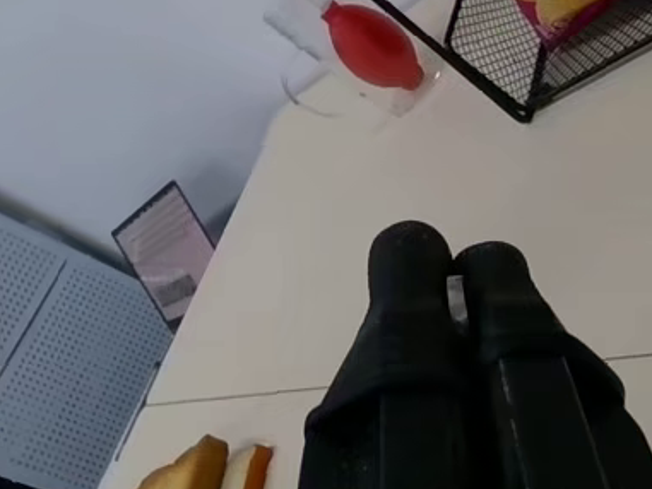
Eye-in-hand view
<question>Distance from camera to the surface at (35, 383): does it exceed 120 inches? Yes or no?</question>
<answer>No.</answer>
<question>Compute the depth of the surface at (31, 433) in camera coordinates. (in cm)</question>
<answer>138.4 centimeters.</answer>
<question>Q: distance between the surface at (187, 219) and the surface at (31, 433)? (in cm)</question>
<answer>68.1 centimeters.</answer>
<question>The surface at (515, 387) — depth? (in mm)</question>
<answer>65 millimeters.</answer>
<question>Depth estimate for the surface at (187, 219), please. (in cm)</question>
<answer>99.4 centimeters.</answer>
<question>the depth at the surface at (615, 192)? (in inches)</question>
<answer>10.8 inches.</answer>
